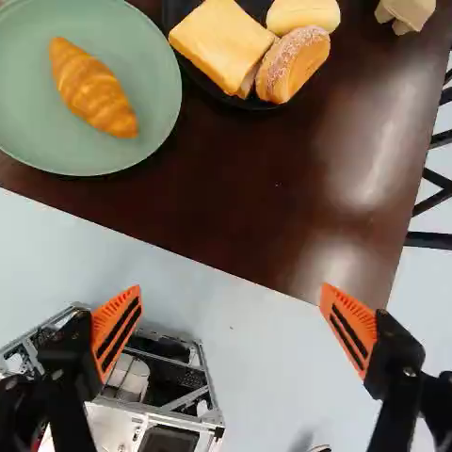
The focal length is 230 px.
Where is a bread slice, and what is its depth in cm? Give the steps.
Position in the image: (288, 14)
Edge pixels: (266, 17), (340, 17)
Span in the image = 340 − 266 = 74 px
Real span ≈ 11.2 cm
Depth = focal length × real span / span in the image = 230 × 11.2 / 74 = 34.8 cm
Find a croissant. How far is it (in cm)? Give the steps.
Position in the image: (91, 91)
Edge pixels: (71, 110), (111, 70)
Span in the image = √((111 − 71)² + (110 − 70)²) = 57 px
Real span ≈ 6.7 cm
Depth = focal length × real span / span in the image = 230 × 6.7 / 57 = 27.0 cm
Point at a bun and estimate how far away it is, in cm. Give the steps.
Position in the image: (294, 58)
Edge pixels: (259, 96), (321, 28)
Span in the image = √((321 − 259)² + (96 − 28)²) = 92 px
Real span ≈ 12.5 cm
Depth = focal length × real span / span in the image = 230 × 12.5 / 92 = 31.2 cm
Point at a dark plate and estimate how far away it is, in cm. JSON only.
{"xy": [206, 84], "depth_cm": 32.2}
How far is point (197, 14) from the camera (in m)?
0.30
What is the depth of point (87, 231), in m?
0.89
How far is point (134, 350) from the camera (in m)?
0.69
